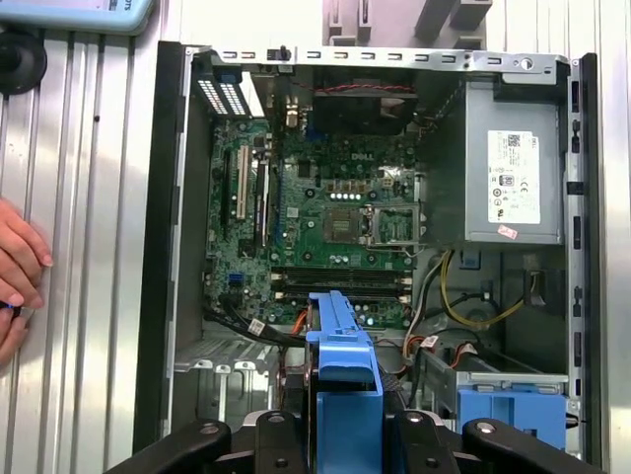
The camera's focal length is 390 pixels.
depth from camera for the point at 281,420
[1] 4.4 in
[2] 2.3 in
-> 1
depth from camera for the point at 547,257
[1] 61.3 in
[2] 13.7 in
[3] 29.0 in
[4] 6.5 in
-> 2
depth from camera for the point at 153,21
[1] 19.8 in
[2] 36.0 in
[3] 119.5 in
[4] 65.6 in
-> 1
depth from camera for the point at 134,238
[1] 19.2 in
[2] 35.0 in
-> 1
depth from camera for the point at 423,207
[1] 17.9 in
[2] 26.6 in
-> 1
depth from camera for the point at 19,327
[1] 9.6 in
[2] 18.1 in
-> 2
